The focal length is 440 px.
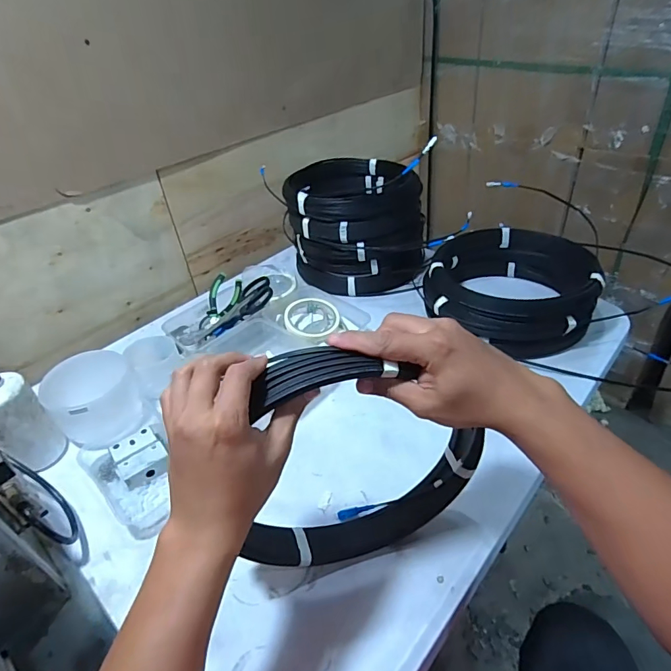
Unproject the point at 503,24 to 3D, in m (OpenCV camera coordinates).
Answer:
(0.457, -0.847, 1.197)

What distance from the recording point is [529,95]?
1.241 m

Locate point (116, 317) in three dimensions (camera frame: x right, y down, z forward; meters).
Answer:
(-0.487, -0.040, 0.977)

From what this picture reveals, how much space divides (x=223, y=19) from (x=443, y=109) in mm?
793

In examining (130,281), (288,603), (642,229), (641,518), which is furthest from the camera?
(642,229)

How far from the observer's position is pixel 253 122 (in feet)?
3.450

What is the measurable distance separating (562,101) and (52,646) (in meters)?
1.506

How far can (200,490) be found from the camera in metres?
0.309

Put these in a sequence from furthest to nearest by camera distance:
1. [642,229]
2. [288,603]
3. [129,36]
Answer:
1. [642,229]
2. [129,36]
3. [288,603]

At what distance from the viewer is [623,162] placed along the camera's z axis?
45.43 inches

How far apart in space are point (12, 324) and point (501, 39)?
1388mm

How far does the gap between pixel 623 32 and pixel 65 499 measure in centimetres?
145.3

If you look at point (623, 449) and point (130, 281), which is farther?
point (130, 281)

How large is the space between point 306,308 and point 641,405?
129.5 cm

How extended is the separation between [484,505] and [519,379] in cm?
24.6

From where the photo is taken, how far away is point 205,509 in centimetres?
30.7

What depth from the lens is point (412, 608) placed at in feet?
1.478

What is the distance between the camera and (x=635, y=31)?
1.014 m

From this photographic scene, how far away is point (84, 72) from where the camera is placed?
763 mm

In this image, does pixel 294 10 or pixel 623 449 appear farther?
pixel 294 10

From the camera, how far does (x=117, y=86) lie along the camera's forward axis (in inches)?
31.80

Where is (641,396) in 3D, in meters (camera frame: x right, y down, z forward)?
(1.011, 0.201, 1.451)
